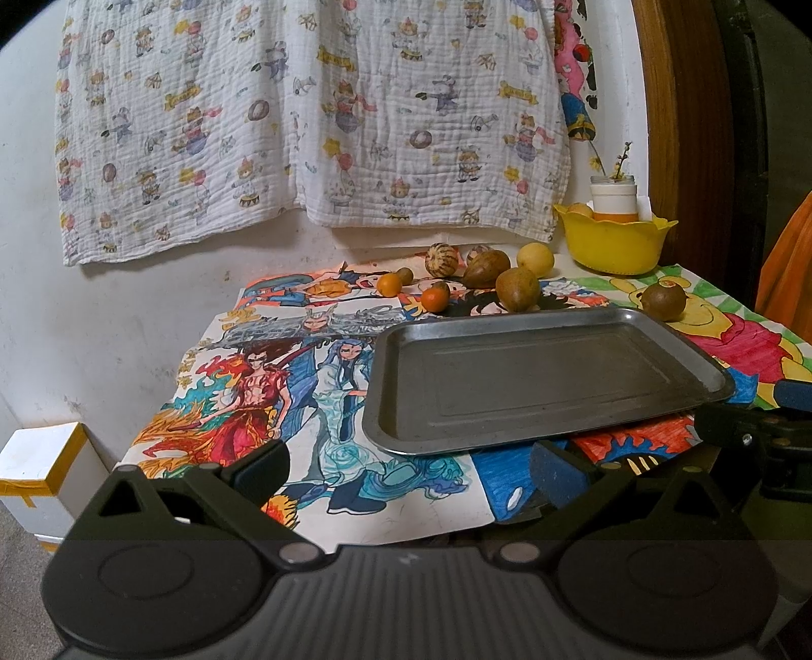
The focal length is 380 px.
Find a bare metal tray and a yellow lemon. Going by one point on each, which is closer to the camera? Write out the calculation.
Bare metal tray: pixel (483, 381), depth ≈ 31.3 cm
Yellow lemon: pixel (534, 257), depth ≈ 53.2 cm
Depths: 31.3 < 53.2
Closer to the camera: bare metal tray
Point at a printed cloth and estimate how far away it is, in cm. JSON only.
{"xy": [201, 118], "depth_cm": 46.0}
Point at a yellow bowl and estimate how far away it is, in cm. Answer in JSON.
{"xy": [607, 246], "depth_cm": 50.8}
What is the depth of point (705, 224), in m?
0.535
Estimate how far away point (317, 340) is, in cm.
38.8
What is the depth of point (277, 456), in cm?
12.2
